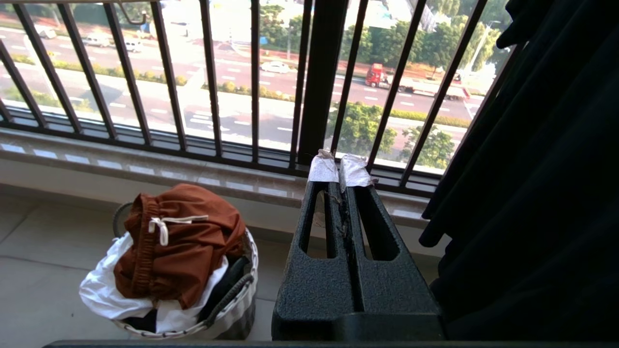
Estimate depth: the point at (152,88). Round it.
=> The depth is 39in.
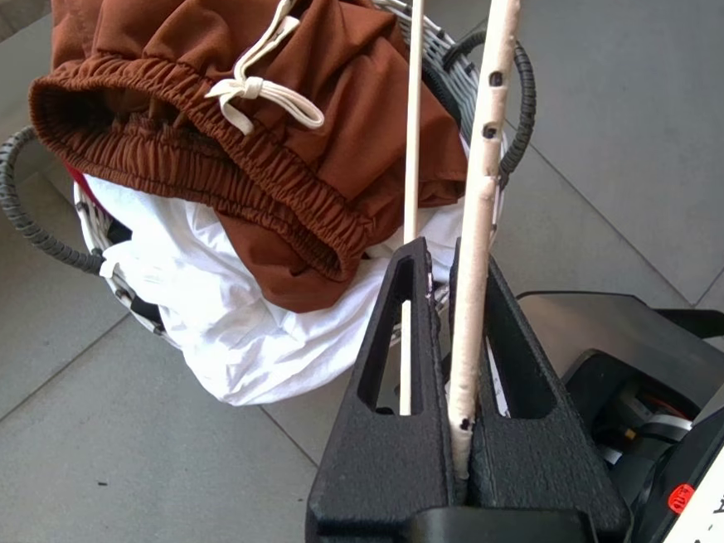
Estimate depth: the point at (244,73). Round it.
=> The depth is 14in.
